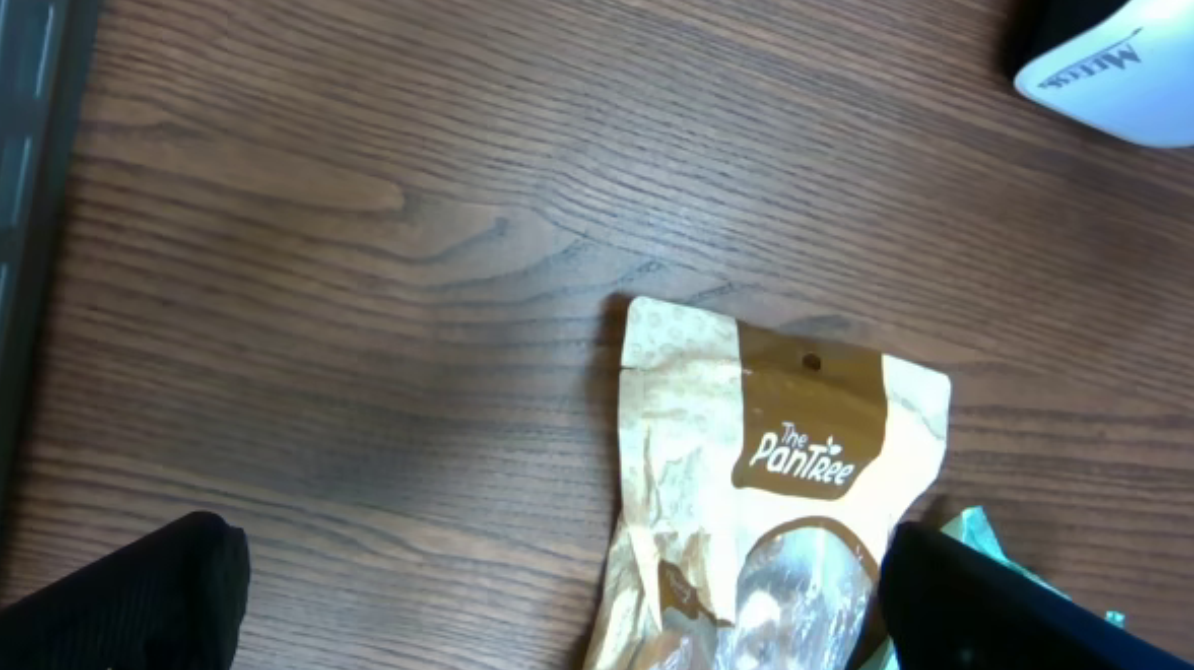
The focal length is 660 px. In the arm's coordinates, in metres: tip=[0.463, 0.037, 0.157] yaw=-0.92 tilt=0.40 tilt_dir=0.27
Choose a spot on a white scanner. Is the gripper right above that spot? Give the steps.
White scanner: at (1109, 72)
Spot straight below the gripper: (488, 371)
Gap right in the picture: about 0.224 m
Gap up in the picture: about 0.115 m
Picture right, in the arm's axes = (cos(yaw), sin(yaw)) = (cos(-0.92), sin(-0.92)) = (0.606, -0.796)
Picture up, in the arm's axes = (-sin(yaw), cos(yaw)) = (0.796, 0.606)
Move = gap right * picture right + gap up * picture up = 0.224 * (0.606, -0.796) + 0.115 * (0.796, 0.606) = (0.227, -0.109) m
New position = tip + move = (0.463, 0.037) + (0.227, -0.109) = (0.690, -0.072) m
Distance to move = sqrt(0.227^2 + (-0.109)^2) = 0.252 m
Lined up (within 0.02 m)? 0.252 >= 0.02, so no
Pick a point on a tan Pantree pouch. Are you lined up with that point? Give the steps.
Tan Pantree pouch: at (784, 427)
Spot straight below the gripper: (488, 371)
Gap right in the picture: about 0.103 m
Gap up in the picture: about -0.015 m
Picture right, in the arm's axes = (cos(yaw), sin(yaw)) = (cos(-0.92), sin(-0.92)) = (0.606, -0.796)
Picture up, in the arm's axes = (-sin(yaw), cos(yaw)) = (0.796, 0.606)
Move = gap right * picture right + gap up * picture up = 0.103 * (0.606, -0.796) + (-0.015) * (0.796, 0.606) = (0.050, -0.091) m
New position = tip + move = (0.463, 0.037) + (0.050, -0.091) = (0.513, -0.054) m
Distance to move = sqrt(0.050^2 + (-0.091)^2) = 0.104 m
Lined up (within 0.02 m)? 0.104 >= 0.02, so no
